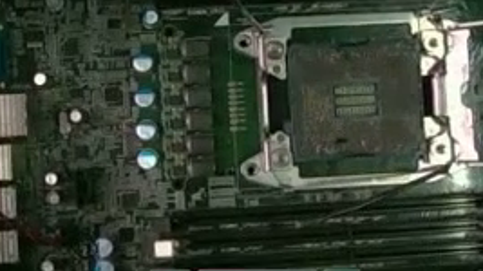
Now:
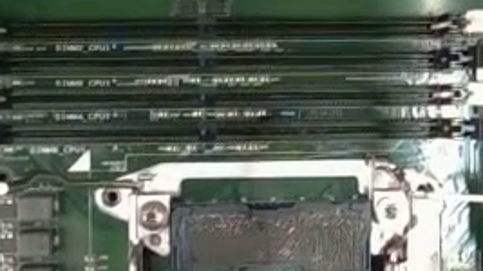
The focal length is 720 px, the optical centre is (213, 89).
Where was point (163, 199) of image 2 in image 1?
[281, 40]
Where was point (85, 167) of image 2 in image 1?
[226, 22]
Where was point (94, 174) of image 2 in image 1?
[232, 27]
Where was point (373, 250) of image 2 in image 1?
[423, 72]
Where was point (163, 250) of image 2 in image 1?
[282, 75]
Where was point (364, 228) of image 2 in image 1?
[416, 57]
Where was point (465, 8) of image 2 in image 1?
out of view
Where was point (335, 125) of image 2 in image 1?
out of view
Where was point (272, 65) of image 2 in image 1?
out of view
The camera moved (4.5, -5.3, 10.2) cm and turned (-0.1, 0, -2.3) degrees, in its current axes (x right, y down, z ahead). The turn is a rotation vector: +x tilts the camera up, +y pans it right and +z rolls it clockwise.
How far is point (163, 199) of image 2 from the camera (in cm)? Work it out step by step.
Match in image 1: (281, 40)
Lens distortion: small
Corrected for the turn = (281, 40) rotated by (0.1, 0, 2.3) degrees = (283, 42)
Parallax in y = 42 - 199 = -157 px
Pixels from centre = 42 - 89 = -47 px
Depth = (focal length × move down - pixels from centre × move ahead) / parallax = (720 × (-5.3) - (-47) × 10.2) / (-157) = (-3816 - (-479.4)) / (-157) = -3336.6 / (-157) = 21.3 cm
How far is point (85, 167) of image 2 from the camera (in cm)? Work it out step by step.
Match in image 1: (226, 22)
Lens distortion: small
Corrected for the turn = (226, 22) rotated by (0.1, 0, 2.3) degrees = (229, 21)
Parallax in y = 21 - 167 = -146 px
Pixels from centre = 21 - 89 = -68 px
Depth = (focal length × move down - pixels from centre × move ahead) / parallax = (720 × (-5.3) - (-68) × 10.2) / (-146) = (-3816 - (-693.6)) / (-146) = -3122.4 / (-146) = 21.4 cm
